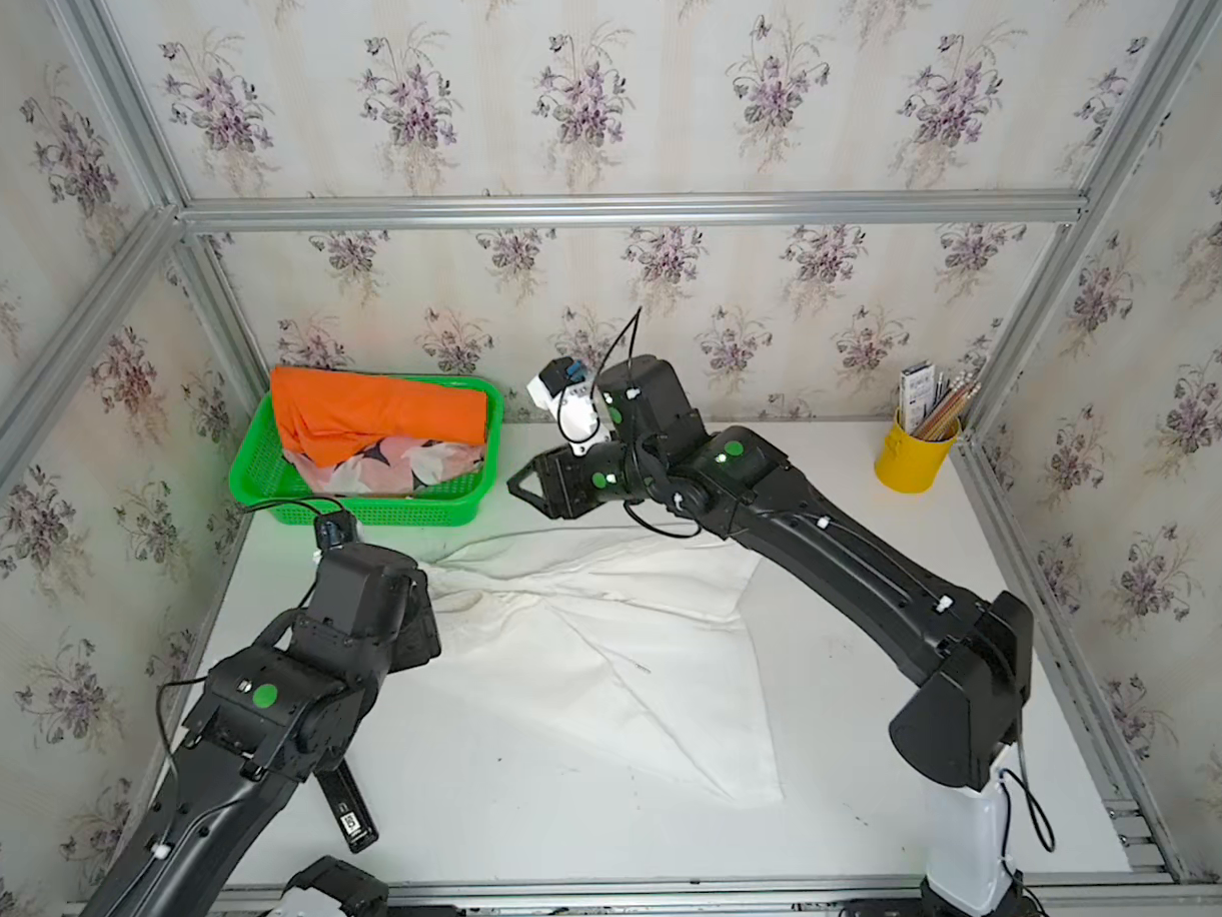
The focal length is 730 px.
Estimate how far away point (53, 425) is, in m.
0.723
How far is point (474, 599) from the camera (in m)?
0.927
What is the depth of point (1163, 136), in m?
0.878
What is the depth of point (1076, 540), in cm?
104.8
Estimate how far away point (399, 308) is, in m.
1.120
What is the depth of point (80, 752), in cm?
80.5
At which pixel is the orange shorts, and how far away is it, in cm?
(323, 416), 110.0 cm
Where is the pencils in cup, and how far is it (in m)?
(932, 402), 1.088 m
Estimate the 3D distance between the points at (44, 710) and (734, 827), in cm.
75.1
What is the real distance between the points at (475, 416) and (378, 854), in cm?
59.0
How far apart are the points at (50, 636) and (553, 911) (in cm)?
60.8
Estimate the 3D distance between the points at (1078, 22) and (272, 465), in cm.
118.8
